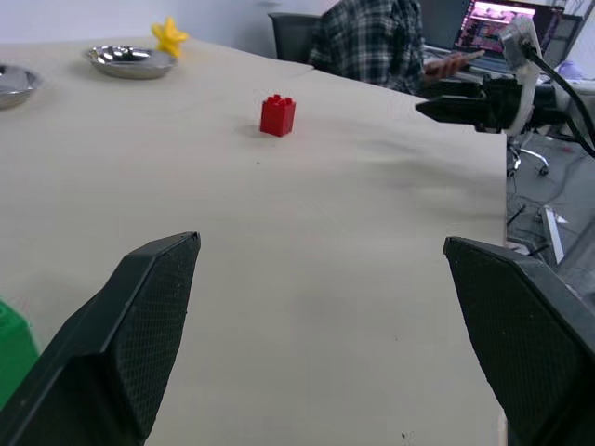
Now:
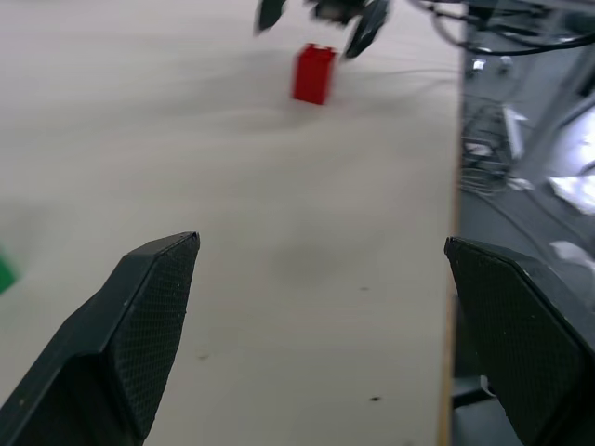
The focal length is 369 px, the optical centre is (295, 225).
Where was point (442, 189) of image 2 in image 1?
hidden
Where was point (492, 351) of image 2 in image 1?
on the gripper
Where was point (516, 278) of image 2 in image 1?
on the gripper
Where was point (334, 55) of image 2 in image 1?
moved
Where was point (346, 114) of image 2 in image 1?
[393, 223]
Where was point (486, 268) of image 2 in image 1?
on the gripper
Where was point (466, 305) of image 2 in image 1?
on the gripper
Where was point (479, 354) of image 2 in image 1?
on the gripper
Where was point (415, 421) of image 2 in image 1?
out of view
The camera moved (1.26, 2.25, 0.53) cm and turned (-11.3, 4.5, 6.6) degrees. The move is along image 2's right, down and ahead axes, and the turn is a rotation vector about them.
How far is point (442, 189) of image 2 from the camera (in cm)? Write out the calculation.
Match in image 1: hidden, so can't triangulate
Depth by eye ≈ 26.5 cm
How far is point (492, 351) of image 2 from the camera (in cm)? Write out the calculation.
Match in image 1: it moves with the camera, so can't triangulate
Depth by eye ≈ 7.8 cm
